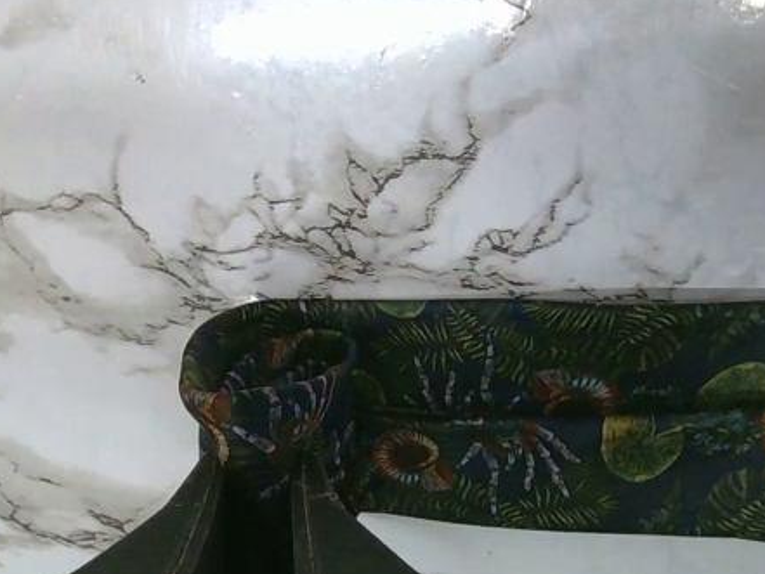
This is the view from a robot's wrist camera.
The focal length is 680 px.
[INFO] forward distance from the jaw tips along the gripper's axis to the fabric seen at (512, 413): 2.3 centimeters
